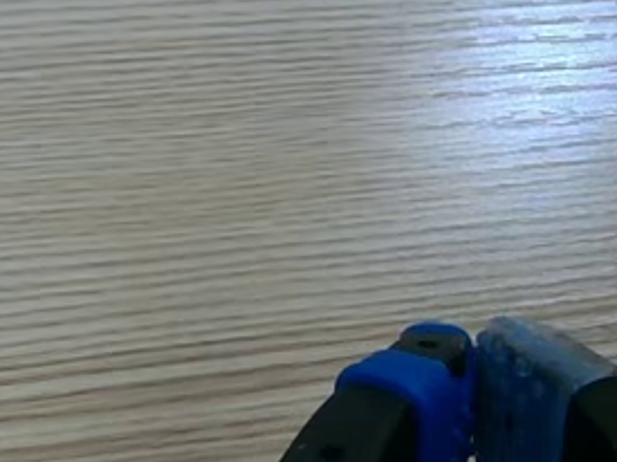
(1) What's the z-distance of pixel [250, 167] from the camera?
Solution: 155 mm
(2) Please verify whether the lens is less than 300 mm from pixel [21, 254]. Return a boolean.
Solution: True
(3) Order pixel [220, 113] and pixel [530, 389] by distance to the camera: which is closest?
Solution: Pixel [530, 389]
(4) What's nearer the camera in this picture, pixel [72, 205] or pixel [344, 449]?
Solution: Pixel [344, 449]
(5) What's the 3D distance pixel [250, 167] to pixel [348, 400]?
Solution: 63 mm
(6) Is the camera more than 200 mm away from pixel [348, 400]? Return a boolean.
Solution: False
(7) Pixel [72, 205] to pixel [220, 113], how far?
Solution: 29 mm
